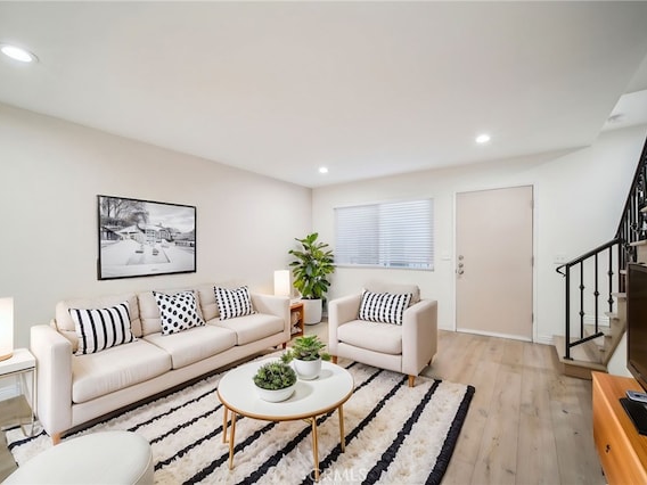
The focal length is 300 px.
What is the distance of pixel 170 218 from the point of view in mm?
3412

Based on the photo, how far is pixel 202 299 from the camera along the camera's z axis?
3.38 meters

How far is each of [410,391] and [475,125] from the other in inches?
97.9

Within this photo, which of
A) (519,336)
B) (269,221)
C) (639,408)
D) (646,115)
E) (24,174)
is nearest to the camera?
(639,408)

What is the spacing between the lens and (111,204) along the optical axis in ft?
9.62

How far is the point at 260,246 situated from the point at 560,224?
13.0ft

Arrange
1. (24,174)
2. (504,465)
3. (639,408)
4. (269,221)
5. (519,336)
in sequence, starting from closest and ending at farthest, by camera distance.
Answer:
(639,408) → (504,465) → (24,174) → (519,336) → (269,221)

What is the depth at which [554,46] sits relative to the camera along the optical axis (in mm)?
1734

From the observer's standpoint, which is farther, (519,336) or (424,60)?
(519,336)

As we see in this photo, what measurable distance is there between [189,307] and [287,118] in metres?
2.08

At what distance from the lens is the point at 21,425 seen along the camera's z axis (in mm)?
2050

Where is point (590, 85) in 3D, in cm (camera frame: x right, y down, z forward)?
(193, -113, 219)

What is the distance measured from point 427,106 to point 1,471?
3681 mm

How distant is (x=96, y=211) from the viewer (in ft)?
9.32

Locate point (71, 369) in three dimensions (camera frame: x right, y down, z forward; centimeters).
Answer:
(-165, 83, 194)

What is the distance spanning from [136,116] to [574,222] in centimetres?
479

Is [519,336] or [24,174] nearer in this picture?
[24,174]

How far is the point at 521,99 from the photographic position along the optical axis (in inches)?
93.0

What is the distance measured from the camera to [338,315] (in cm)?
312

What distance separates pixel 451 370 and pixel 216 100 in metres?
3.25

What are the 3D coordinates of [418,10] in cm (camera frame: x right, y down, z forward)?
(46, -112, 146)

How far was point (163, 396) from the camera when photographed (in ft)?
8.13

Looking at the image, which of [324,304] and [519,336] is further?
[324,304]
